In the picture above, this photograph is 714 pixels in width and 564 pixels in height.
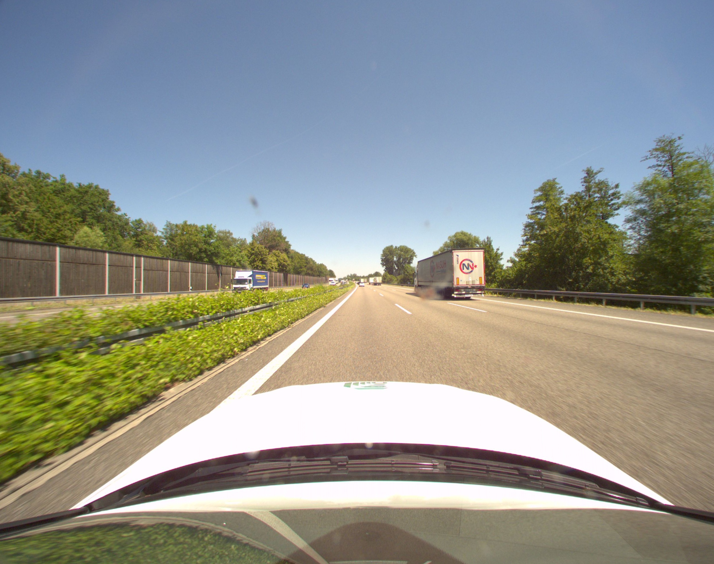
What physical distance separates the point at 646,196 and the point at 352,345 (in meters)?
20.7

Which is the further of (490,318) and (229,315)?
(490,318)

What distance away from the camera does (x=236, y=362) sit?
5159 mm

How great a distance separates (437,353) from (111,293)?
108 feet

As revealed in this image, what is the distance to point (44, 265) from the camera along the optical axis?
804 inches

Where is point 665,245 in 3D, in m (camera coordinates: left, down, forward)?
(-16.64, -1.87, 14.63)

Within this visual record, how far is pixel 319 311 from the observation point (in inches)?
586

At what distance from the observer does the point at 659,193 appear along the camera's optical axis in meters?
15.0

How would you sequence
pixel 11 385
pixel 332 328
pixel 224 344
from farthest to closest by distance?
pixel 332 328, pixel 224 344, pixel 11 385

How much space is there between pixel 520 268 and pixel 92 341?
31493 millimetres

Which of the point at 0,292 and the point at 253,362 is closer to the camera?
the point at 253,362

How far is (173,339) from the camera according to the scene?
5207mm

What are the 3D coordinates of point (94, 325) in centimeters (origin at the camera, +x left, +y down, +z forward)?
(413, 69, 413)

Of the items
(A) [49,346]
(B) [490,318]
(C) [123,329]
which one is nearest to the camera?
(A) [49,346]

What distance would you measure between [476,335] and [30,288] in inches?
1183

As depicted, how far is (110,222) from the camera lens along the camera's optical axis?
5310cm

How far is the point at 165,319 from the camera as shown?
550cm

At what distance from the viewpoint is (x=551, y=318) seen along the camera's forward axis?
409 inches

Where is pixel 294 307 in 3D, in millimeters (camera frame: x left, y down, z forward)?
(3197, 1268, 12631)

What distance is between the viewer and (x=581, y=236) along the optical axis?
19837 mm

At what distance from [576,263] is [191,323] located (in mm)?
24524

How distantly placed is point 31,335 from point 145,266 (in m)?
33.3

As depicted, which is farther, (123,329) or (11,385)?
(123,329)
